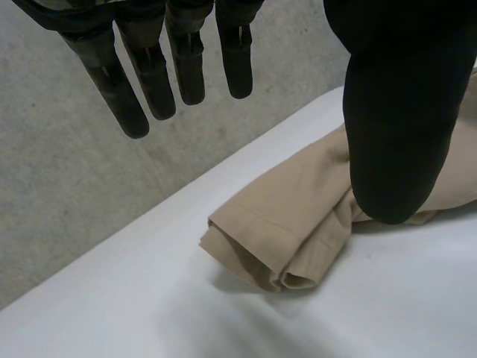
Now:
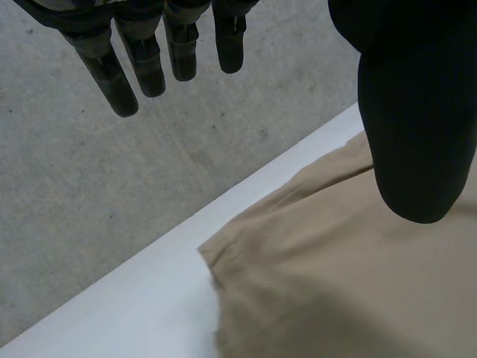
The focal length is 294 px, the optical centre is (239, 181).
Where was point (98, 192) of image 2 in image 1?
[51, 188]
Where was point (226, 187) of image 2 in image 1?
[184, 183]
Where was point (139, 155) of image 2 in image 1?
[95, 151]
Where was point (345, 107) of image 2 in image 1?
[298, 107]
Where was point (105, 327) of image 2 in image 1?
[60, 322]
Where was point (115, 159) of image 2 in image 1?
[69, 155]
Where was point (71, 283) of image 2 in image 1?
[23, 279]
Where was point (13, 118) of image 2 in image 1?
out of view
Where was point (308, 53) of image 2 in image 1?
[266, 55]
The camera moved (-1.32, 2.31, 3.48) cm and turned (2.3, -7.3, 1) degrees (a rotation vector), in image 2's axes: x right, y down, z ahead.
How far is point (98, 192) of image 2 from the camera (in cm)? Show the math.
Match in image 1: (51, 188)
Lens distortion: small
Corrected for the turn = (51, 188) rotated by (-2.3, 7.3, -1) degrees = (100, 202)
Parallax in y = 202 - 192 = 10 px
Pixels from centre = 202 - 181 = 21 px
Depth = (focal length × move down - pixels from centre × move ahead) / parallax = (294 × 2.31 - 21 × 3.48) / 10 = (679.14 - 73.08) / 10 = 606.06 / 10 = 60.6 cm
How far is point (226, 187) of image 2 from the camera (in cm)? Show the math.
Match in image 1: (184, 183)
Lens distortion: small
Corrected for the turn = (184, 183) rotated by (-2.3, 7.3, -1) degrees = (222, 195)
Parallax in y = 195 - 187 = 8 px, too small to triangulate
Estimated depth ≈ 72.9 cm
